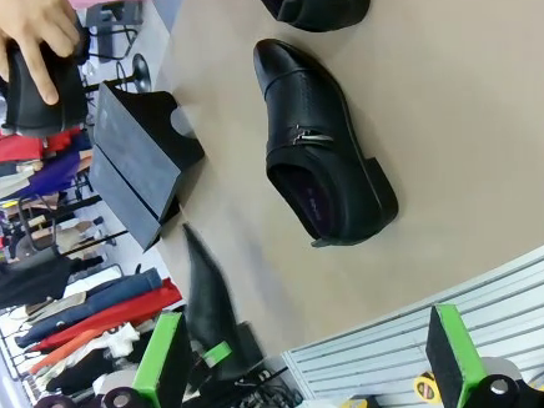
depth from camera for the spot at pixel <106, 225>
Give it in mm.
About 4794 mm
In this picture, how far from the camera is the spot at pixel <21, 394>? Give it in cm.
About 451.2 cm
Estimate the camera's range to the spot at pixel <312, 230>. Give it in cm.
About 48.1 cm
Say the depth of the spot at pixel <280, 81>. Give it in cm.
About 51.4 cm
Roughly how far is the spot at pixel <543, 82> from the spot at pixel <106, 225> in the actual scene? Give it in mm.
About 4937 mm
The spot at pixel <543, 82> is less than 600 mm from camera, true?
Yes
